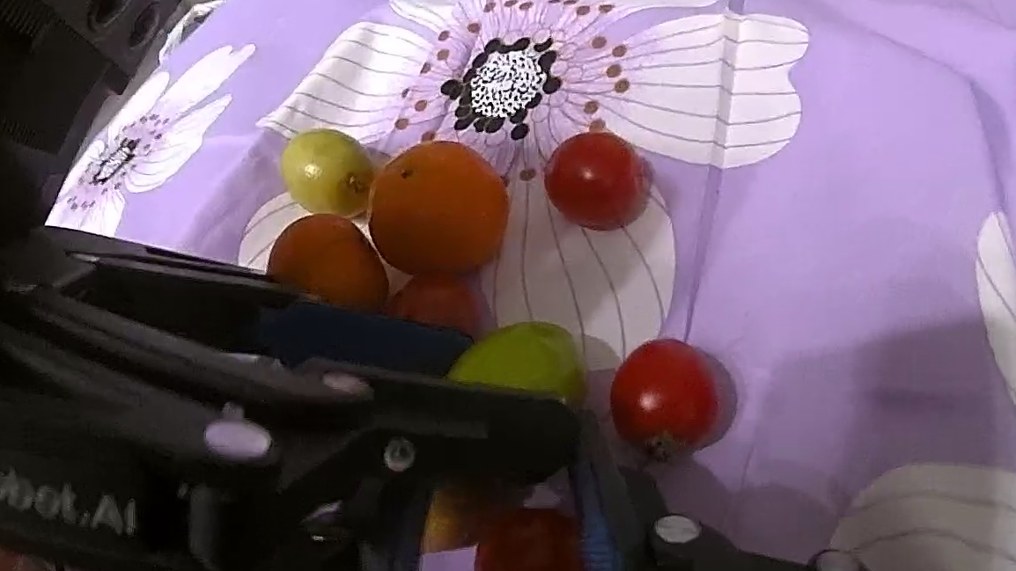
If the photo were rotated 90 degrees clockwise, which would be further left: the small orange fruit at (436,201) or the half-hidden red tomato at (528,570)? the half-hidden red tomato
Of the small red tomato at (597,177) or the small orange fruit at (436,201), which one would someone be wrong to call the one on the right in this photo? the small orange fruit
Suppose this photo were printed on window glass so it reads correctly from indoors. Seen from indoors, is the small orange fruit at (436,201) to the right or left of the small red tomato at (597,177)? left
